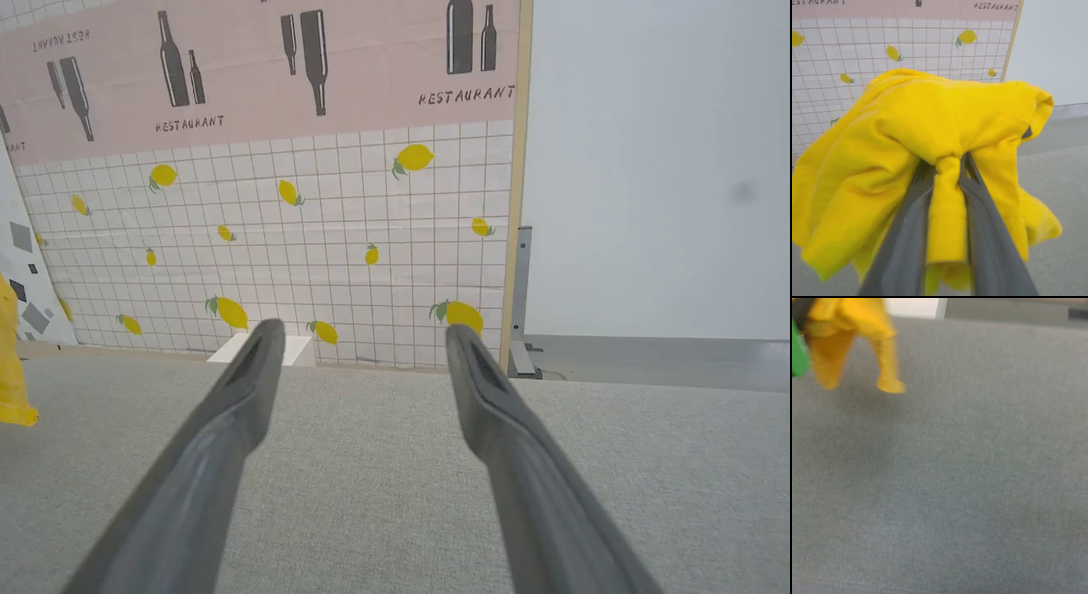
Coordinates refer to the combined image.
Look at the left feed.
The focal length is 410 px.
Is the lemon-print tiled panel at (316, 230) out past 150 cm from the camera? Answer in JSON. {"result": false}
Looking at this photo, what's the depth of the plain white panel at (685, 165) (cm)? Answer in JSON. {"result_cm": 90.5}
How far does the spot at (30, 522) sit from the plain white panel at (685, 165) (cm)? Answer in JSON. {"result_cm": 117.1}
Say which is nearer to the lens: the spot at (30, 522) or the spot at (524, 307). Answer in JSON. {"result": "spot at (30, 522)"}
